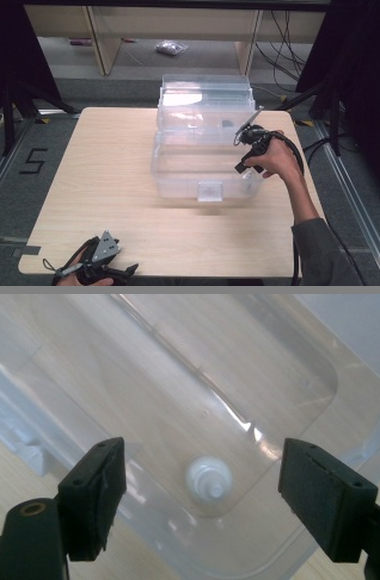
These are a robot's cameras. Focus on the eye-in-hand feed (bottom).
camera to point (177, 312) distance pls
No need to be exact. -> 22 cm
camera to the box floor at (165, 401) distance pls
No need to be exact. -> 22 cm
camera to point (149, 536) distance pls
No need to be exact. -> 22 cm
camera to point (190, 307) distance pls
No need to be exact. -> 22 cm
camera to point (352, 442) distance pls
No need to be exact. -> 23 cm
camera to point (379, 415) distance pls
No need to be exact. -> 23 cm
